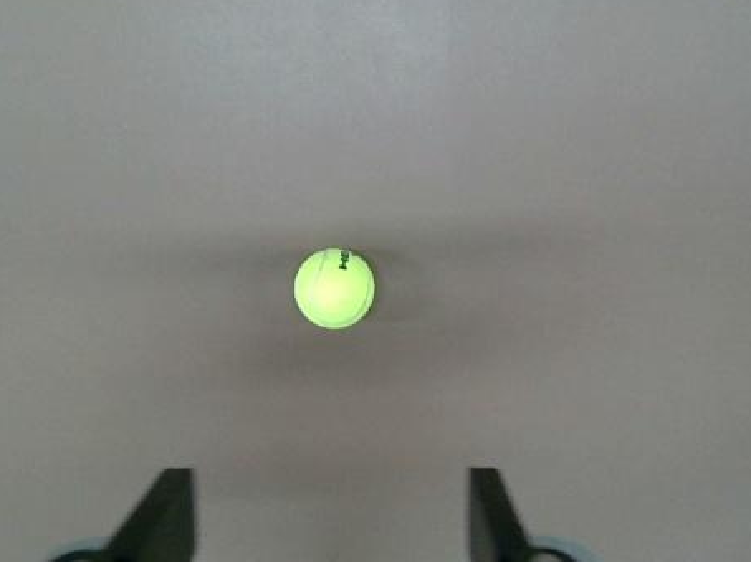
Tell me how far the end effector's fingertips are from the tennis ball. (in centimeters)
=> 33.5
